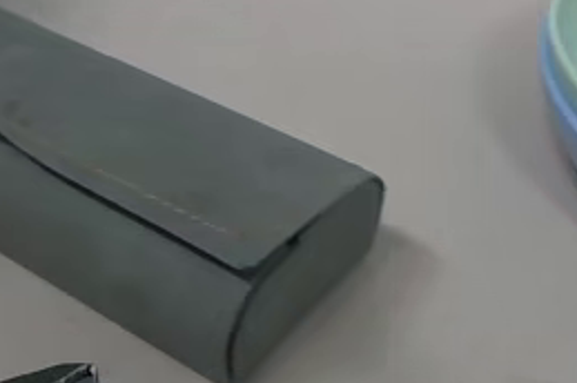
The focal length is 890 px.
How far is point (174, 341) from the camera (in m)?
0.17
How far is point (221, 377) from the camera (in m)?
0.17
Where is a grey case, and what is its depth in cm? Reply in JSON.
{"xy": [199, 226], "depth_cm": 16.4}
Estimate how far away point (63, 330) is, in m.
0.18
